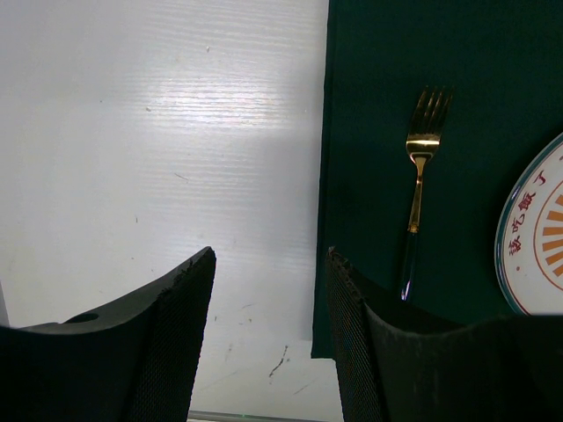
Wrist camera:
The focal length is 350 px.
(1) How far is the point at (x=457, y=29) from the point at (x=106, y=73)? Use cm. Digits only.
Solution: 25.4
(2) In terms of distance to the camera, which is greater: the point at (x=457, y=29) or the point at (x=310, y=406)?
Solution: point at (x=310, y=406)
(3) am i right that the point at (x=32, y=156) is further from camera than the point at (x=120, y=324)
Solution: Yep
